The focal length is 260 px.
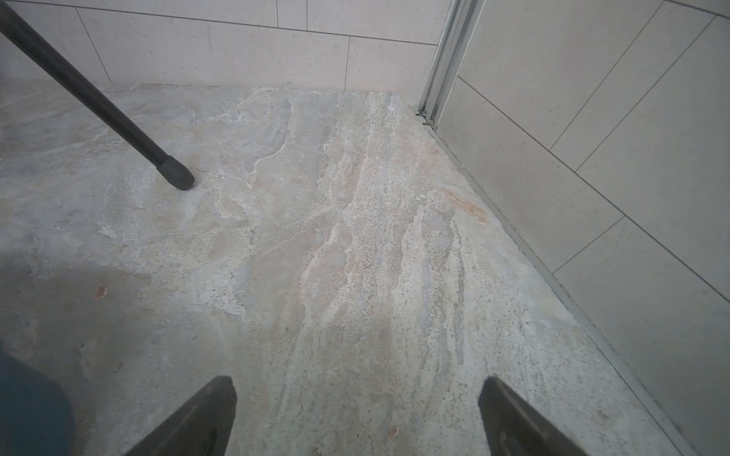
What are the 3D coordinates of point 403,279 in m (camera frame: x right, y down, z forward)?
(0.038, 0.031, 0.205)

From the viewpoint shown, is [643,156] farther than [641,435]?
Yes

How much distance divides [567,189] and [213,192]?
0.35m

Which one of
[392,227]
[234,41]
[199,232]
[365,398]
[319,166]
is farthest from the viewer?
[234,41]

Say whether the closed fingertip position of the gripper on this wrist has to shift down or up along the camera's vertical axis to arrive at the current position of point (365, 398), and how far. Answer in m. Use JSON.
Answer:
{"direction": "down", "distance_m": 0.037}

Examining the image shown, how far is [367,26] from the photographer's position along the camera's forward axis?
36.4cm

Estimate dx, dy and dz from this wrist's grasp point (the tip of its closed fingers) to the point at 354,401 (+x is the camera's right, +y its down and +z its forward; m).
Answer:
(-0.001, 0.038, 0.054)

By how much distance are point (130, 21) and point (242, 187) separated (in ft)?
0.86

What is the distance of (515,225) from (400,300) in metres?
0.23

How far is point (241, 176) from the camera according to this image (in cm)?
25.2

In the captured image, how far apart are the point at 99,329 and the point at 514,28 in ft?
1.57

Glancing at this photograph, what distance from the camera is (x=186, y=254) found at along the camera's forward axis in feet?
0.63

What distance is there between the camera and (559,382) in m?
0.17

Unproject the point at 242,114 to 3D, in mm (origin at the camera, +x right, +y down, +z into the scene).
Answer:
(-145, -149, 328)

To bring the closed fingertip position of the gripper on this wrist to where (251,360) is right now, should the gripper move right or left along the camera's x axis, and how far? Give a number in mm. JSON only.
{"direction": "left", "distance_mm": 63}

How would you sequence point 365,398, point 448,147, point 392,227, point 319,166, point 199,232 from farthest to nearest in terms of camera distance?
point 448,147
point 319,166
point 392,227
point 199,232
point 365,398

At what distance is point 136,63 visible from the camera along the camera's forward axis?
0.33 m

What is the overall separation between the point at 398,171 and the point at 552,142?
0.17m

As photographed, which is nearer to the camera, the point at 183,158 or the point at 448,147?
the point at 183,158

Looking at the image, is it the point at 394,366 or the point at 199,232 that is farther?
the point at 199,232

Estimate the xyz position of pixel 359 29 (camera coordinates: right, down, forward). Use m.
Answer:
(0.006, -0.278, 0.364)

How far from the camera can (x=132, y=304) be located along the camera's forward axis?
16.4cm

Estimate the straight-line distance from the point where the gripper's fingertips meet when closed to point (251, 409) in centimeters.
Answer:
8.1

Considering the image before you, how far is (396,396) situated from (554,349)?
5.02 inches

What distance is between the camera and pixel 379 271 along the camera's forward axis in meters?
0.21

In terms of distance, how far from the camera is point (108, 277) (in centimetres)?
17.3

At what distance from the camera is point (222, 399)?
0.09m
